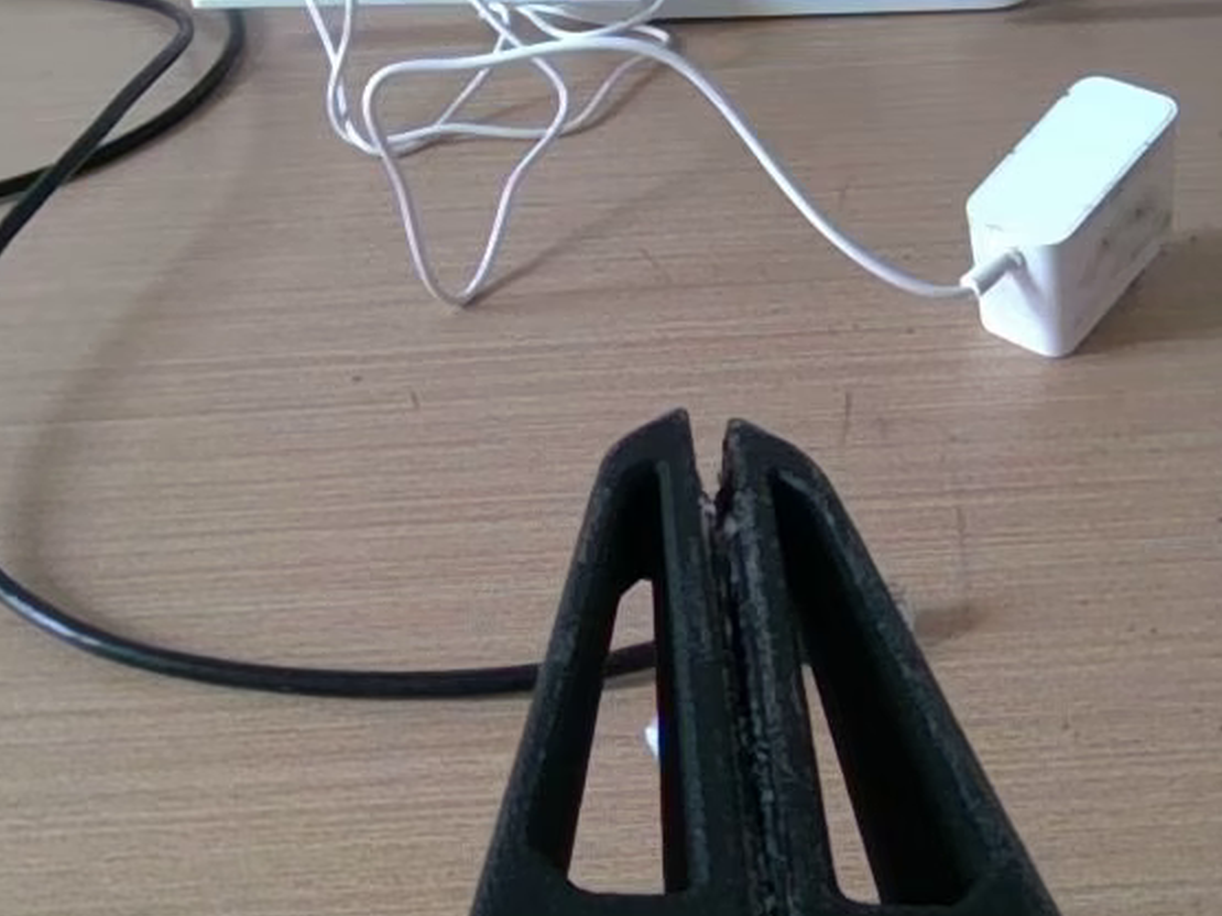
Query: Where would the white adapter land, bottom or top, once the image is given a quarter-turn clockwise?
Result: bottom
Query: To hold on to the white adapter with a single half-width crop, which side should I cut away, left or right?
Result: left
